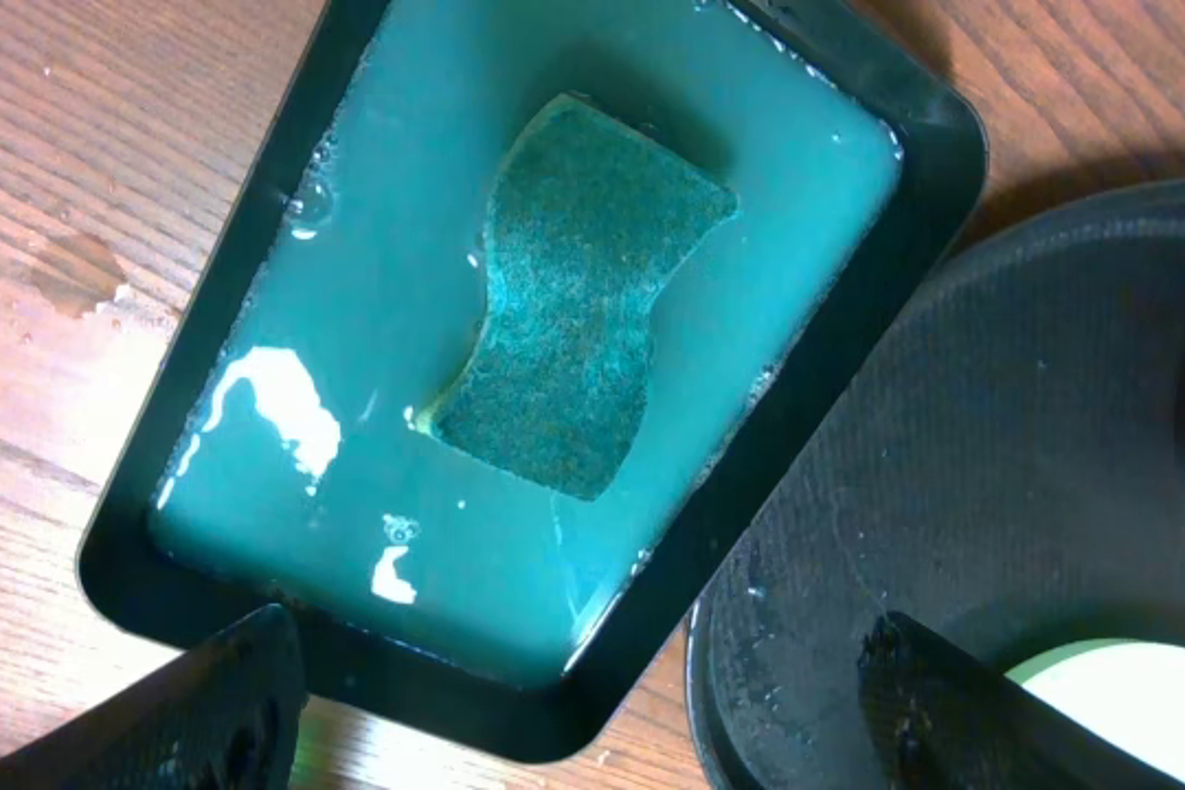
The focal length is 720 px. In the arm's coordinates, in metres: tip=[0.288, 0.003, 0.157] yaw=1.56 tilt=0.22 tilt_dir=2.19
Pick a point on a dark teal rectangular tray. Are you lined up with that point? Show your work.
Dark teal rectangular tray: at (165, 602)
Spot straight below the gripper: (501, 361)
Offset right in the image: about -0.116 m
Offset up in the image: about -0.082 m
Image right, in the arm's axes = (cos(yaw), sin(yaw)) = (cos(1.56), sin(1.56)) = (0.011, 1.000)
Image up, in the arm's axes = (-sin(yaw), cos(yaw)) = (-1.000, 0.011)
Move = offset right * image right + offset up * image up = -0.116 * (0.011, 1.000) + (-0.082) * (-1.000, 0.011) = (0.081, -0.117) m
Target = tip + move = (0.288, 0.003) + (0.081, -0.117) = (0.369, -0.114) m
Length of the move = sqrt(0.081^2 + (-0.117)^2) = 0.142 m
Lined up (within 0.02 m)? 0.142 >= 0.02, so no
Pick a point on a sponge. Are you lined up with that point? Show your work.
Sponge: at (604, 209)
Spot straight below the gripper: (501, 361)
Offset right in the image: about 0.031 m
Offset up in the image: about 0.047 m
Image right, in the arm's axes = (cos(yaw), sin(yaw)) = (cos(1.56), sin(1.56)) = (0.011, 1.000)
Image up, in the arm's axes = (-sin(yaw), cos(yaw)) = (-1.000, 0.011)
Move = offset right * image right + offset up * image up = 0.031 * (0.011, 1.000) + 0.047 * (-1.000, 0.011) = (-0.047, 0.032) m
Target = tip + move = (0.288, 0.003) + (-0.047, 0.032) = (0.241, 0.035) m
Length of the move = sqrt((-0.047)^2 + 0.032^2) = 0.057 m
Lined up (within 0.02 m)? 0.057 >= 0.02, so no
